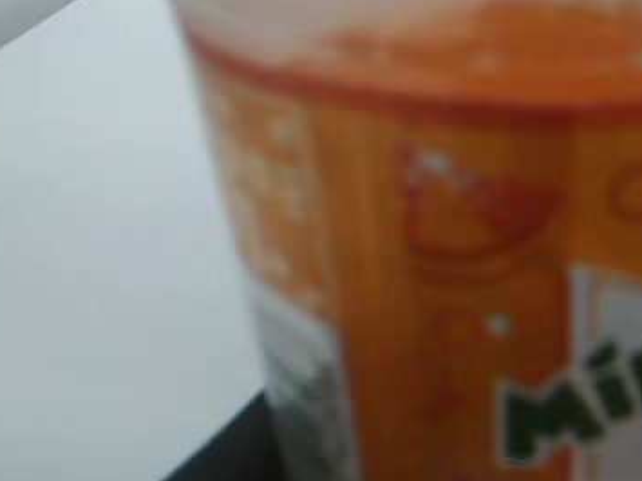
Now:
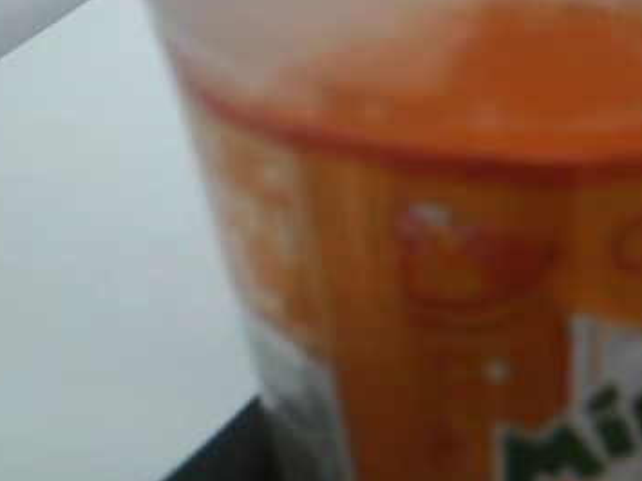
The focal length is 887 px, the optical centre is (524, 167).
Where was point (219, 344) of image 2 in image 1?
[219, 337]
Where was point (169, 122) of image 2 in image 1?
[168, 115]
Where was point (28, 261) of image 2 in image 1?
[28, 253]
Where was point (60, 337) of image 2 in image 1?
[61, 328]
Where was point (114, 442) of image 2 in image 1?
[115, 433]
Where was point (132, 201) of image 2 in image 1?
[133, 194]
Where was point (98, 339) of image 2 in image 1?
[99, 330]
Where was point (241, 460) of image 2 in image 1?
on the gripper
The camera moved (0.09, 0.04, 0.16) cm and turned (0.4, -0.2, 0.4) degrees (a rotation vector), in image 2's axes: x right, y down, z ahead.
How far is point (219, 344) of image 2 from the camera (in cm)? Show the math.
In image 1: (219, 337)
Lens distortion: small
Corrected for the turn = (219, 337) rotated by (-0.4, 0.2, -0.4) degrees = (223, 345)
Disparity in x = 223 - 219 = 4 px, too small to triangulate
Depth ≈ 26.6 cm
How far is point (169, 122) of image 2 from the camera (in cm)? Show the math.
In image 1: (168, 115)
Lens distortion: small
Corrected for the turn = (168, 115) rotated by (-0.4, 0.2, -0.4) degrees = (171, 124)
Disparity in x = 171 - 169 = 2 px, too small to triangulate
Depth ≈ 37.1 cm
